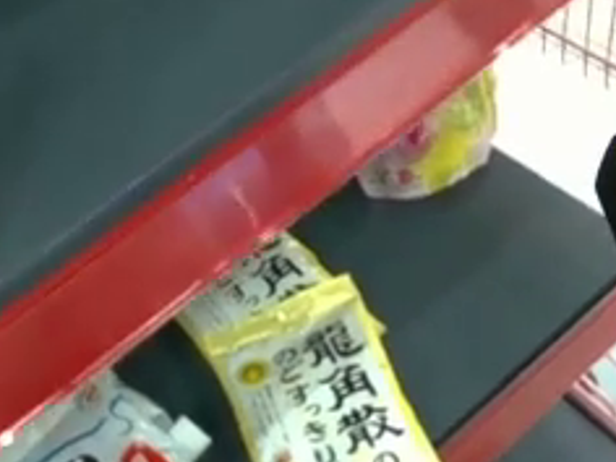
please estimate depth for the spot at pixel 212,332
Maybe 72.7cm.

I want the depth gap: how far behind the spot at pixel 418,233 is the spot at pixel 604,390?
Looks like 37.8cm.

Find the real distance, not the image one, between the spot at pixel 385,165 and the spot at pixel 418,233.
~6.7cm

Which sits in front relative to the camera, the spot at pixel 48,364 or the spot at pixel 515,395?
The spot at pixel 48,364 is the nearer one.

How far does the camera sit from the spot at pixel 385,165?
I'd estimate 77.1cm.

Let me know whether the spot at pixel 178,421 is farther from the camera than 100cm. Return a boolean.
False

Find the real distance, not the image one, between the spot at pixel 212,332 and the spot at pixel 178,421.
8.6cm or so.

